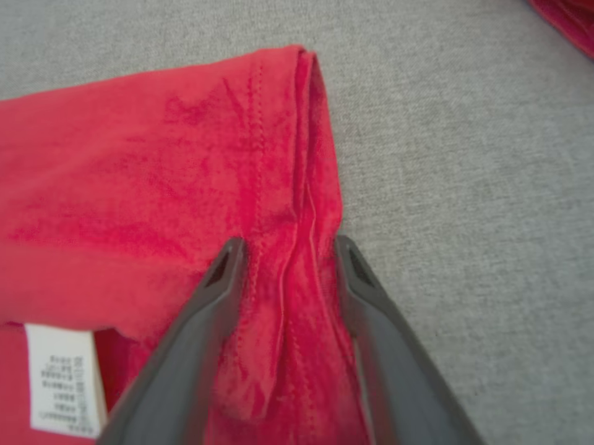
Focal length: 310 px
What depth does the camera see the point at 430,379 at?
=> About 2.5 in
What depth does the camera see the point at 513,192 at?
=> About 3.9 in
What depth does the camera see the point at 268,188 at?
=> About 4.0 in
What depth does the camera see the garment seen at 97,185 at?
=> About 4.1 in
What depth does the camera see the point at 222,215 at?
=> About 4.0 in
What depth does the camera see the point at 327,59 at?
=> About 4.9 in
